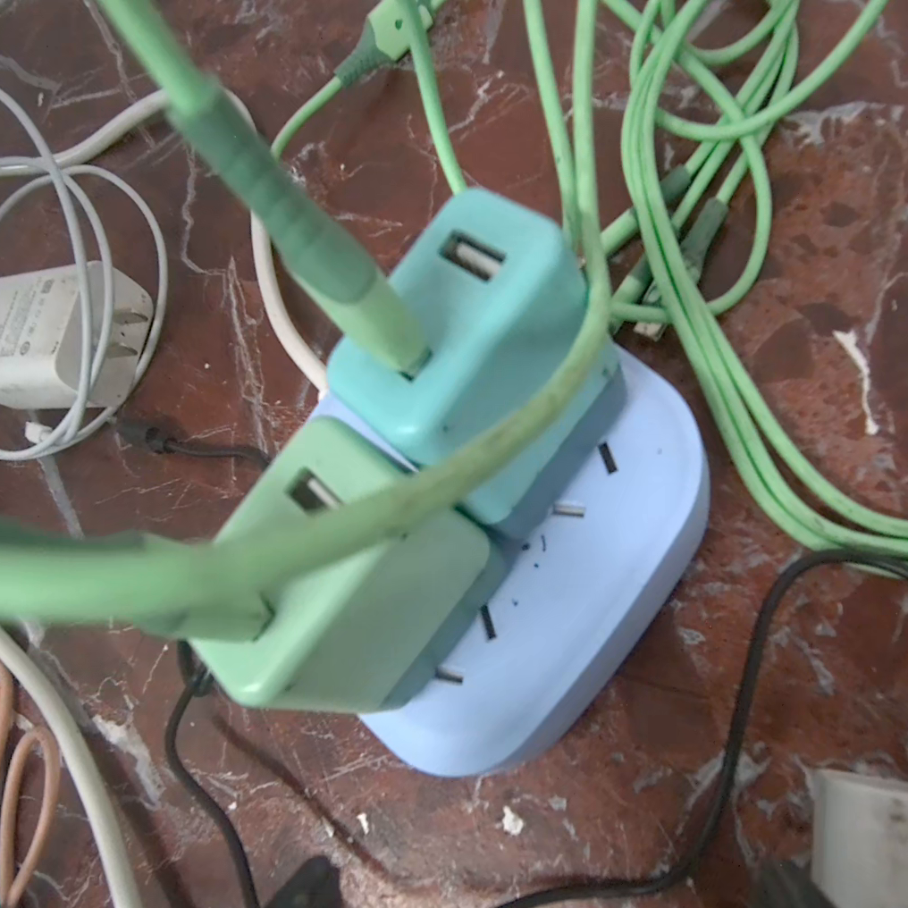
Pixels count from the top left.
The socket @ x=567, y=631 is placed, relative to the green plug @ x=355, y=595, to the right in this shot.
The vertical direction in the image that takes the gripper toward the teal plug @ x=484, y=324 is up.
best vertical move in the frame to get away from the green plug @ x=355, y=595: down
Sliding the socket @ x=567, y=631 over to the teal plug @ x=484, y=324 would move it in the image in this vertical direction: up.
